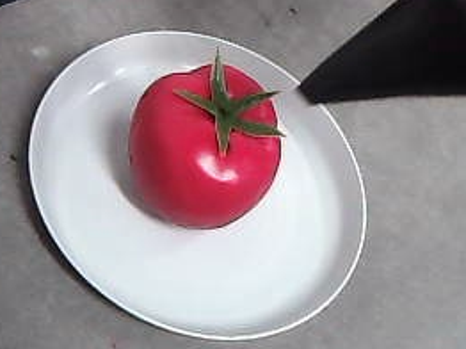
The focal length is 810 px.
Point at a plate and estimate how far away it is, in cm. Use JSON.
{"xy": [253, 276], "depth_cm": 44.1}
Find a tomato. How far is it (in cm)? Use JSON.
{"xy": [205, 146], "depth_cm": 39.4}
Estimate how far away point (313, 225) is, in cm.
46.9
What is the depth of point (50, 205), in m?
0.402
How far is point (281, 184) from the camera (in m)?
0.472
